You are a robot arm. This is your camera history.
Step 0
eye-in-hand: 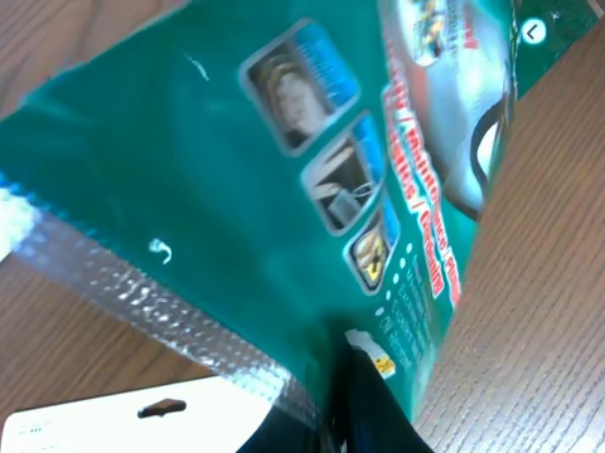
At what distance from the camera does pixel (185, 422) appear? Approx. 0.24 meters
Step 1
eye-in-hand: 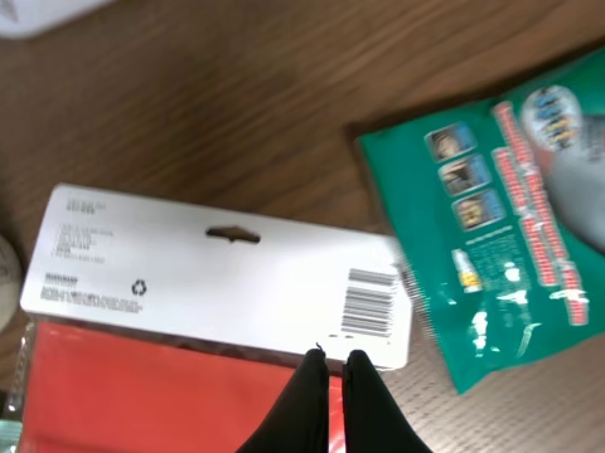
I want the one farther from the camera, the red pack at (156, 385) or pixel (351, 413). The red pack at (156, 385)
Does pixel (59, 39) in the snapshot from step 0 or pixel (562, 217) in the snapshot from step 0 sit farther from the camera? Pixel (59, 39) in the snapshot from step 0
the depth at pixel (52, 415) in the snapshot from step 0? Approx. 0.26 meters
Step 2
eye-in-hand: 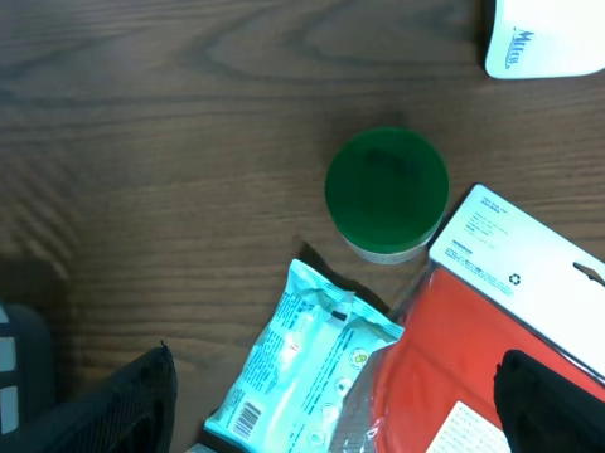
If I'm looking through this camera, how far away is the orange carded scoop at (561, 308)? Approx. 0.25 meters
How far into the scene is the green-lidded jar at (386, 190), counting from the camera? Approx. 0.21 meters
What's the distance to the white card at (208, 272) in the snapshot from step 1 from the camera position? Approx. 0.22 meters
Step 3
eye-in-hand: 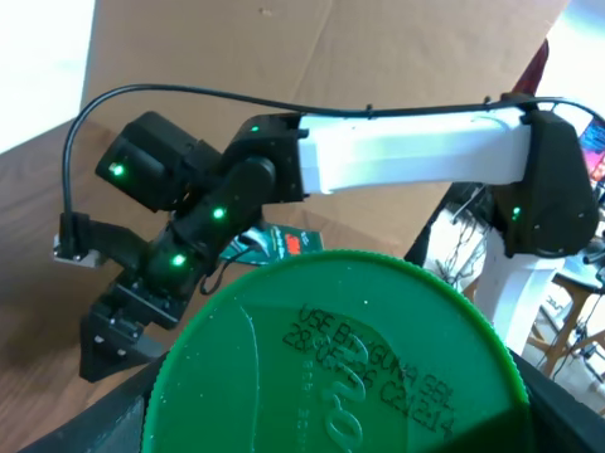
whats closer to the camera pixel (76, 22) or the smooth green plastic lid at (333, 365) The smooth green plastic lid at (333, 365)
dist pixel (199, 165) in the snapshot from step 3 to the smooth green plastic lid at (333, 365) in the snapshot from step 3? Approx. 0.29 meters
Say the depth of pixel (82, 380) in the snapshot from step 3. Approx. 0.47 meters
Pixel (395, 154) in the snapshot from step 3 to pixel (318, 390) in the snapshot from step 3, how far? Approx. 0.27 meters
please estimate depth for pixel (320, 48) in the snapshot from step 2 Approx. 0.33 meters
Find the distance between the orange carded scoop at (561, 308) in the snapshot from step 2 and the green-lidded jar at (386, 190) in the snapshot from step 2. Approx. 0.15 meters
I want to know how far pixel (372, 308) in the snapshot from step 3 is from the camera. Approx. 0.08 meters
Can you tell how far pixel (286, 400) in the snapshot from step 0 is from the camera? Approx. 0.07 meters
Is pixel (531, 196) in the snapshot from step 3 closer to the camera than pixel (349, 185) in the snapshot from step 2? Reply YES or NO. NO
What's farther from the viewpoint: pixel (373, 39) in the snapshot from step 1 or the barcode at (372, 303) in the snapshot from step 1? Pixel (373, 39) in the snapshot from step 1
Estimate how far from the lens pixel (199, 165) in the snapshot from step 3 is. Approx. 0.34 meters
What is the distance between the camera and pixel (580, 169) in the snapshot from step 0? Approx. 0.24 meters
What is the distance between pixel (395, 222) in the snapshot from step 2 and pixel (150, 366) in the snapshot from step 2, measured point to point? Approx. 0.15 meters
